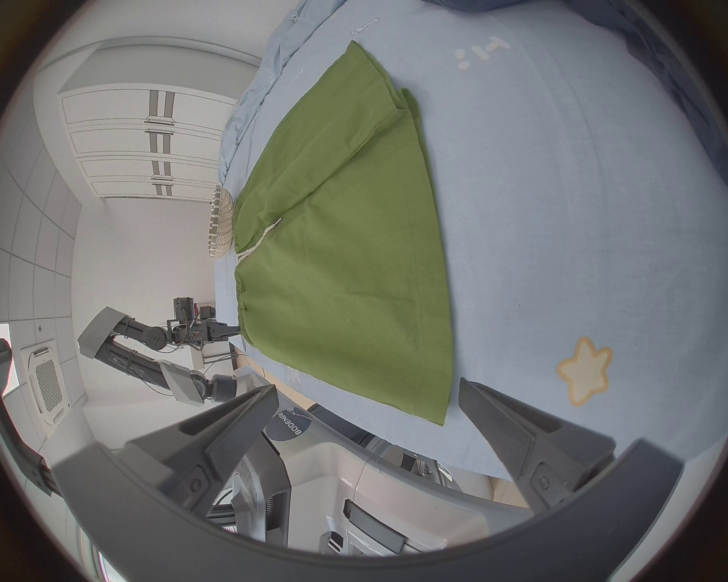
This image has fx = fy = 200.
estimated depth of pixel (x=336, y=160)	16.9 centimeters
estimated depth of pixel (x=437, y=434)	12.8 centimeters
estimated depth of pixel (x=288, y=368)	30.0 centimeters
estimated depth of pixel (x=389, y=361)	15.3 centimeters
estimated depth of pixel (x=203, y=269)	268.3 centimeters
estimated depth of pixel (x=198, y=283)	263.6 centimeters
